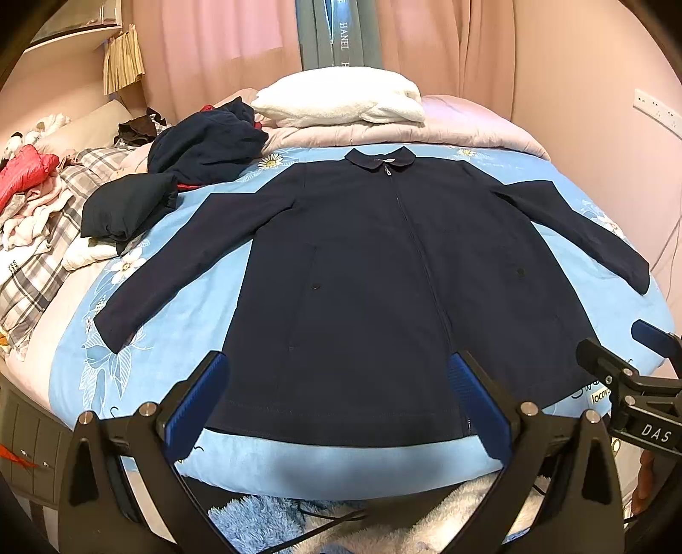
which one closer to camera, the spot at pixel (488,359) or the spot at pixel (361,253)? spot at pixel (488,359)
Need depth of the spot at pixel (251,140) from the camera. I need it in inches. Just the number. 22.6
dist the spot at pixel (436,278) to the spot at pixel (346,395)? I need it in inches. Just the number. 6.9
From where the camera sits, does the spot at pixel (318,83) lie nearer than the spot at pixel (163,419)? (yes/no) no
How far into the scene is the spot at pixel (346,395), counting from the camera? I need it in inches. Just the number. 9.1
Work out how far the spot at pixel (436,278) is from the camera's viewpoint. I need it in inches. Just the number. 12.1
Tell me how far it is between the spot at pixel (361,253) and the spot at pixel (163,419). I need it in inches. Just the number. 12.7
